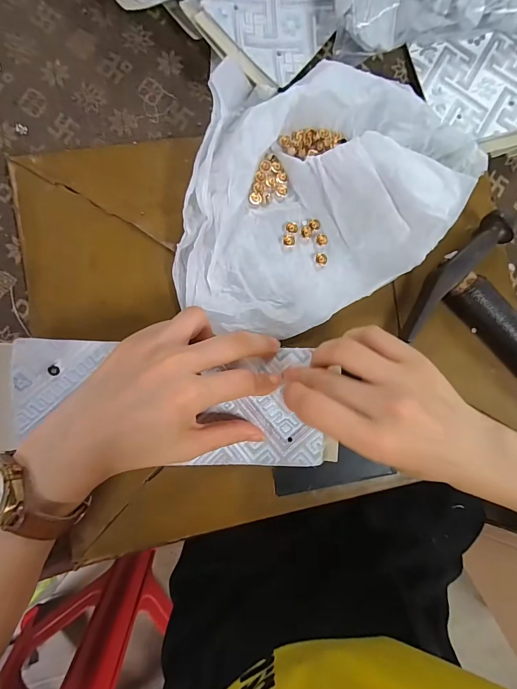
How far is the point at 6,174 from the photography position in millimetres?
286

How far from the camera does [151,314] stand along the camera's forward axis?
0.286 metres

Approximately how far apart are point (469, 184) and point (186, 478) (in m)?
0.304

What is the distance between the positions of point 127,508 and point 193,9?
1.300 ft

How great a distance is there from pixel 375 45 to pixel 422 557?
1.752 feet

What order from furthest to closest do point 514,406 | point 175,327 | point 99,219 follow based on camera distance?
1. point 514,406
2. point 99,219
3. point 175,327

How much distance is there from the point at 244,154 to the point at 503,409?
12.03 inches

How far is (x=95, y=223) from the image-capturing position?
0.930 feet

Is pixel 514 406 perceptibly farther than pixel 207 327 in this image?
Yes

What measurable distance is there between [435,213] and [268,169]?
0.444ft

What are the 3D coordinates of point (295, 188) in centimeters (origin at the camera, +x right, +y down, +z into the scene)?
(3.1, -13.0, 30.1)

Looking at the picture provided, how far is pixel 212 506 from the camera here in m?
0.284

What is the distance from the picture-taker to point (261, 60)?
305mm

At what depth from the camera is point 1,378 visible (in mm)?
244

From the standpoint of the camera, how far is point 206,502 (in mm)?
284

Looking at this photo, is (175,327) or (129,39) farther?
(129,39)

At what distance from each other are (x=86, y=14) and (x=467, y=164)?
0.343m

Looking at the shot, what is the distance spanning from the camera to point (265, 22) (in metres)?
0.308

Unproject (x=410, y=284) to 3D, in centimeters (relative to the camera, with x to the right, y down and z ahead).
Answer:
(13.2, -5.2, 31.5)

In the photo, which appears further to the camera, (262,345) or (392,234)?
(392,234)

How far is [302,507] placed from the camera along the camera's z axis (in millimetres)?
290

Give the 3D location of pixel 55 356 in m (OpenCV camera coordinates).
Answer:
(-0.140, 0.009, 0.249)

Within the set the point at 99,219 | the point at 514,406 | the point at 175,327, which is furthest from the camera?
the point at 514,406
